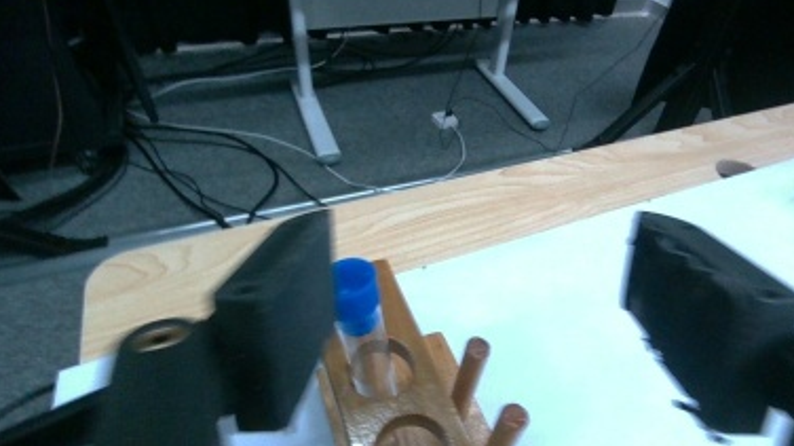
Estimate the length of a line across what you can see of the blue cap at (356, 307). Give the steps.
Real size ≈ 2.3 cm
Edges: (356, 258), (356, 335)
Apparent size = 335 - 258 = 77 px
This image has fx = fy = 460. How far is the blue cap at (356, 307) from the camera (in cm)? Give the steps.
Depth = focal length * real size / apparent size = 460 * 2.3 / 77 = 13.7 cm
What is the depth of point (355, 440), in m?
0.136
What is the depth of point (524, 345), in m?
0.266
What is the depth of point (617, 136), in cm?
150.7
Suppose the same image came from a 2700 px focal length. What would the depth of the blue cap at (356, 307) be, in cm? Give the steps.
Depth = focal length * real size / apparent size = 2700 * 2.3 / 77 = 80.6 cm
